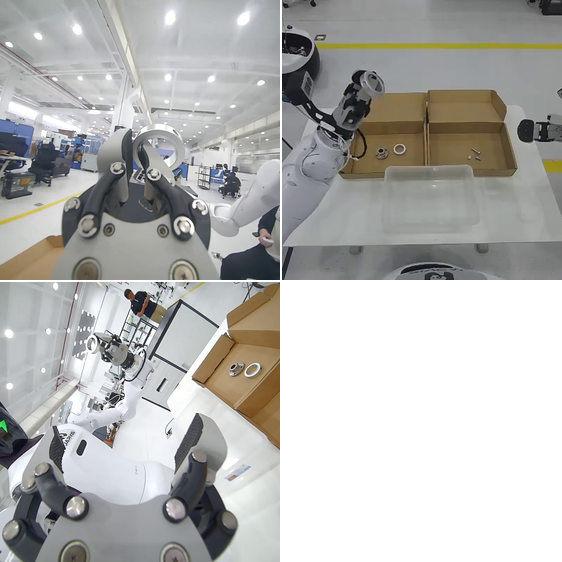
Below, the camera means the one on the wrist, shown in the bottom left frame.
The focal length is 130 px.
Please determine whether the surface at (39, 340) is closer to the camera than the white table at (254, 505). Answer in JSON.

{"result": false}

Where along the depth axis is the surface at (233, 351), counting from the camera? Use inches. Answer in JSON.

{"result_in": 21.8}

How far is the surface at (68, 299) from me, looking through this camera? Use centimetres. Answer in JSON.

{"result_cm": 494.4}

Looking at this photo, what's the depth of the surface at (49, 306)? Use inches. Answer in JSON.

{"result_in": 168.7}

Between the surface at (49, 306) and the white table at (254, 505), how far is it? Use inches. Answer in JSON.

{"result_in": 277.2}

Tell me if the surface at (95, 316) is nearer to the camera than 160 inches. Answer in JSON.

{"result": false}

